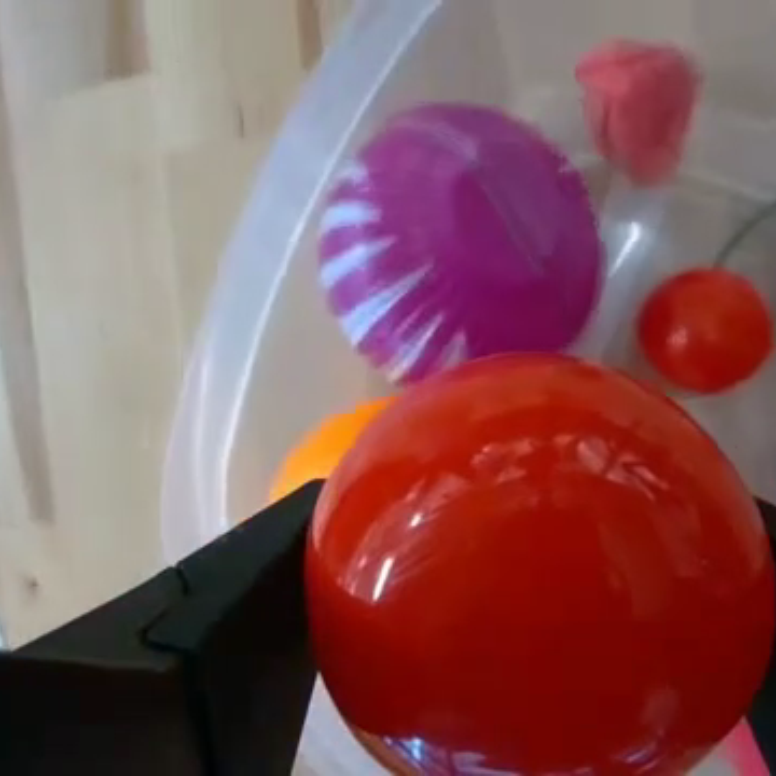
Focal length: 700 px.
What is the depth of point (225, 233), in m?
0.168
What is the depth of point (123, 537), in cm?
17.0
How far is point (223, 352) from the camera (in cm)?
16.7
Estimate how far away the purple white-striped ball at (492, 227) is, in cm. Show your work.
Real span ≈ 4.9 cm
Endpoints: (319, 265), (591, 206)
Span in pixels = √((591 - 319)² + (265 - 206)²) = 278 px
Distance = focal length · real span / span in pixels = 700 · 4.9 / 278 = 12.3 cm
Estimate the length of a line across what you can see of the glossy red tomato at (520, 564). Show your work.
Real span ≈ 5.0 cm
Endpoints: (307, 564), (772, 564)
Span in pixels = 772 - 307 = 465 px
